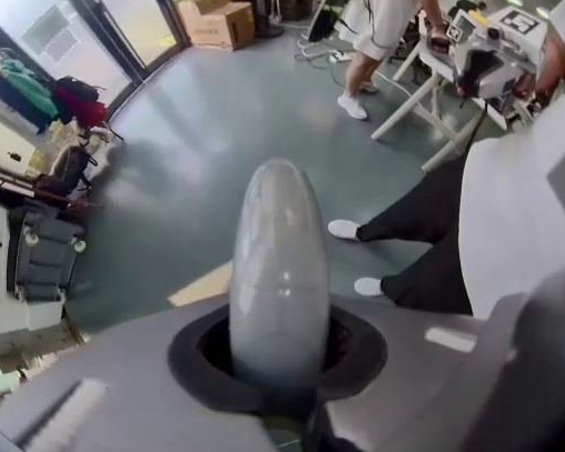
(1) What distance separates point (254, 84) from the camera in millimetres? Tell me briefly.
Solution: Roughly 1187 millimeters from the viewpoint.
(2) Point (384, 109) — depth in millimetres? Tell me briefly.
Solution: 1164 millimeters from the camera.
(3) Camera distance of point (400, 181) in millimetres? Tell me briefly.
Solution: I'd say 1090 millimeters.
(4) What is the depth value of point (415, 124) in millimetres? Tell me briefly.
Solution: I'd estimate 1150 millimeters.
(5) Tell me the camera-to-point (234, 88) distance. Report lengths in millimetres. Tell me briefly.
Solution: 1183 millimeters.
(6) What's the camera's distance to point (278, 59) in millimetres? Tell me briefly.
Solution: It's roughly 1236 millimeters from the lens.
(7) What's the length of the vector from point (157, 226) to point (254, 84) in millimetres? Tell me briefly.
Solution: It's about 1460 millimeters.
